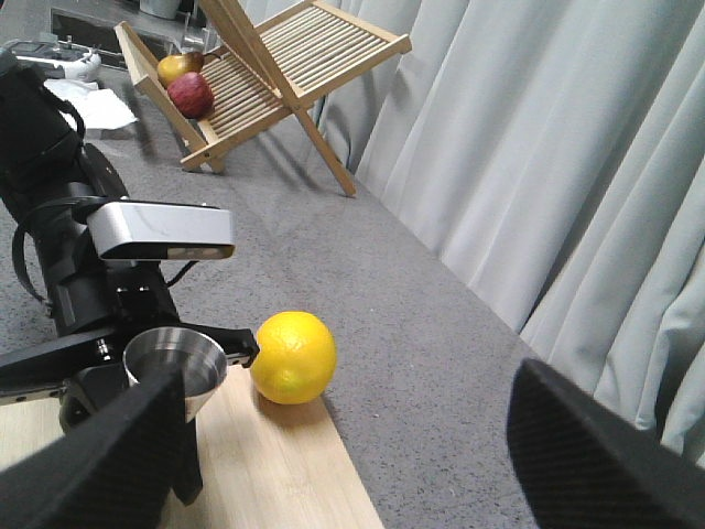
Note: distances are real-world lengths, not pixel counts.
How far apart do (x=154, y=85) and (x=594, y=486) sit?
2.687ft

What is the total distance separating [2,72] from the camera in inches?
12.64

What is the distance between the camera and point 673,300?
1.656 ft

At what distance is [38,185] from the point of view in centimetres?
35.1

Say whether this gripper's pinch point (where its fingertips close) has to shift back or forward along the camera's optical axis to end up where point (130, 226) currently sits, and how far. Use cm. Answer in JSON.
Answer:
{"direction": "forward", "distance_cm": 14.0}

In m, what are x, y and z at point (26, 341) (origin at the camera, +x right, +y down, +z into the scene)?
(-0.251, 0.067, 0.415)

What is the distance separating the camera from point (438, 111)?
0.825 meters

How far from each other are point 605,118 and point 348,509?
1.613 feet

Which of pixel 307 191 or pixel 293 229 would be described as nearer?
pixel 293 229

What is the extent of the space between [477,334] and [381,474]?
279 millimetres

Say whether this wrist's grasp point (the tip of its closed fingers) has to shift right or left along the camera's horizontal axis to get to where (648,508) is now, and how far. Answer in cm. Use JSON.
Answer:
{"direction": "right", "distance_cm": 3.6}

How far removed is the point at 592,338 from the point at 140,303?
48.4 centimetres

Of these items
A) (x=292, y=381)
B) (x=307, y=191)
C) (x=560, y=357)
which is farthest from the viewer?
(x=307, y=191)

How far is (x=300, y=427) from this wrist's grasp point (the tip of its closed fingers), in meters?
0.297

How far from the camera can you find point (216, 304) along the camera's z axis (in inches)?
20.88

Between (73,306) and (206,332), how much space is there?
0.240ft

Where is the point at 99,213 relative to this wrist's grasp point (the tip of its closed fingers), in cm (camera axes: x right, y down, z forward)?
(-12.5, -5.1, 14.5)

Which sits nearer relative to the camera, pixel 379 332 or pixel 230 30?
pixel 379 332

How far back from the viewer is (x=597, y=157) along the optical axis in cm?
61.6

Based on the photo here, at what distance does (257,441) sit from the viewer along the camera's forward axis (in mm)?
372

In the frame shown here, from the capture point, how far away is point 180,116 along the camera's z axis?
81.0cm

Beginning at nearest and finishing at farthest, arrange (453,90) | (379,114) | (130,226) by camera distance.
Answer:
(130,226) < (453,90) < (379,114)

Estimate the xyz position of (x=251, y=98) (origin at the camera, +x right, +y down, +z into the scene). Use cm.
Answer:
(-16.9, -24.9, 87.4)

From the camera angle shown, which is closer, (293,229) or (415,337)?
(415,337)

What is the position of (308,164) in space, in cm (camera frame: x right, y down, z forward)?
(-8.9, -16.6, 101.2)

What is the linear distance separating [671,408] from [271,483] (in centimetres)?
39.0

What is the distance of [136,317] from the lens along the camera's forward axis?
0.953ft
